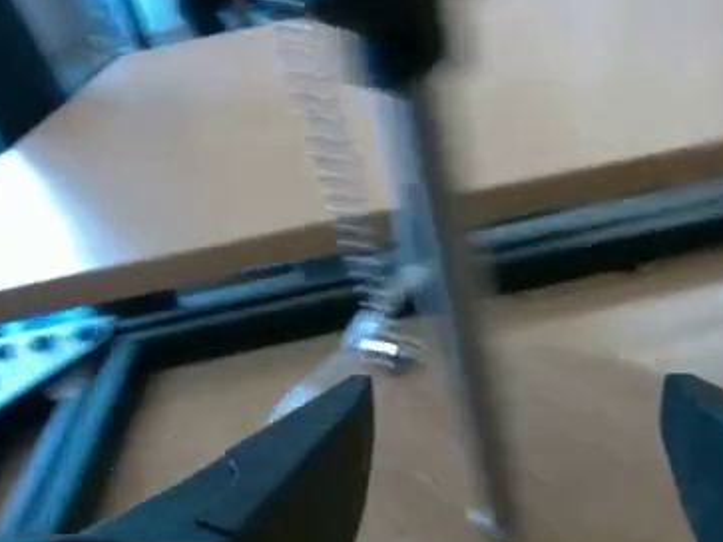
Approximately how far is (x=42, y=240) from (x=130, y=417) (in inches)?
11.83

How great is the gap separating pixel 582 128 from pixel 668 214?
196 mm

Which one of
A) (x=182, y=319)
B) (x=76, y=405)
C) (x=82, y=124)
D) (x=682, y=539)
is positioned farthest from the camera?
(x=82, y=124)

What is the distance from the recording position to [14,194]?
2.122 ft

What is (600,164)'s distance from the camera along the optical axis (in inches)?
16.43

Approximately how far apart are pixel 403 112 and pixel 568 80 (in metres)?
0.51

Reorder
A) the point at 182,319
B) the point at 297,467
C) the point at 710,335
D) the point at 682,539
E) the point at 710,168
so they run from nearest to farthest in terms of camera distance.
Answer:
1. the point at 297,467
2. the point at 682,539
3. the point at 710,335
4. the point at 182,319
5. the point at 710,168

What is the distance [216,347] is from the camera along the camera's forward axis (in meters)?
0.31

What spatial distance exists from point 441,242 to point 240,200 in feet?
1.35

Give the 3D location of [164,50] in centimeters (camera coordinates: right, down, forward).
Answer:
(-29.6, -33.7, 105.8)

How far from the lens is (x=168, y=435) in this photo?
276 millimetres

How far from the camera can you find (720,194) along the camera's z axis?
295mm

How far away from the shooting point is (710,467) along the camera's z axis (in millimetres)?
82

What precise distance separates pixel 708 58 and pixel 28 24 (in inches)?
34.56

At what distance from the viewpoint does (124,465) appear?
0.878 feet

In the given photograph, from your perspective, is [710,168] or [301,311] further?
[710,168]

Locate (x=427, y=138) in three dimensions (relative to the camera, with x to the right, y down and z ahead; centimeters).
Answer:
(1.1, -2.1, 10.3)

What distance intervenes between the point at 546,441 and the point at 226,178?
1.396 ft

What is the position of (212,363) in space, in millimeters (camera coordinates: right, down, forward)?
(-67, 43, 311)

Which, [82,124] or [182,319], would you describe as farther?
[82,124]

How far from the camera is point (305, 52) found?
2.778 feet

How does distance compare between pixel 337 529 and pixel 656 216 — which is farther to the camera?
pixel 656 216

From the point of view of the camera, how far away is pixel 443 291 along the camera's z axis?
12.0 cm
